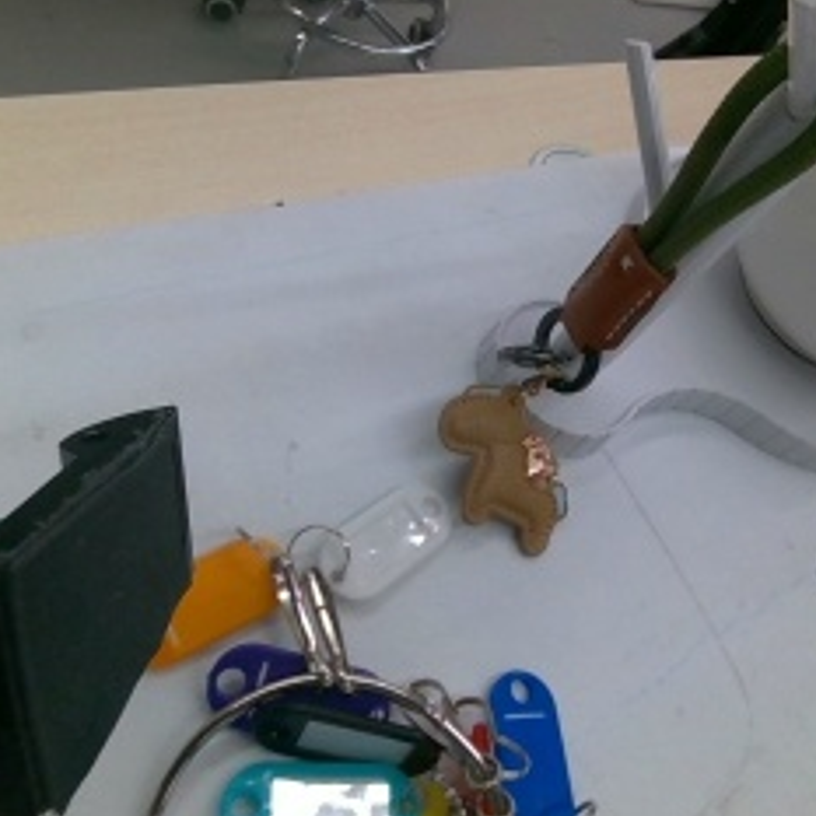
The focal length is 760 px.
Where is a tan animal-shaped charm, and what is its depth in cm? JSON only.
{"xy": [502, 460], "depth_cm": 23.9}
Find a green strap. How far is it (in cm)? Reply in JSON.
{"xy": [740, 176], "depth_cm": 17.9}
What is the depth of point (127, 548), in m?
0.082
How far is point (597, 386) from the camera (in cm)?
26.8
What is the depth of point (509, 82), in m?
0.394
